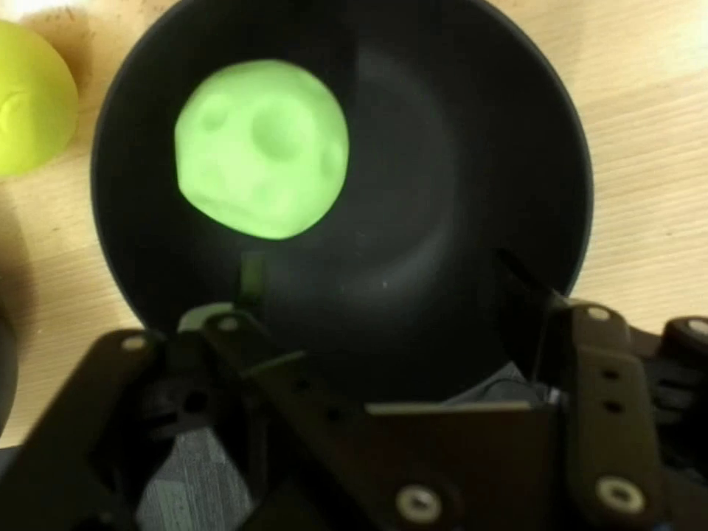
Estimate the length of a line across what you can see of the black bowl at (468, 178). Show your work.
Actual span ~ 16.7 cm
Edge pixels: (94, 200), (591, 200)
Span in the image = 591 - 94 = 497 px
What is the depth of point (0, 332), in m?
0.282
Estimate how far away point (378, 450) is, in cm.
7.4
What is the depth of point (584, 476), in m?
0.069
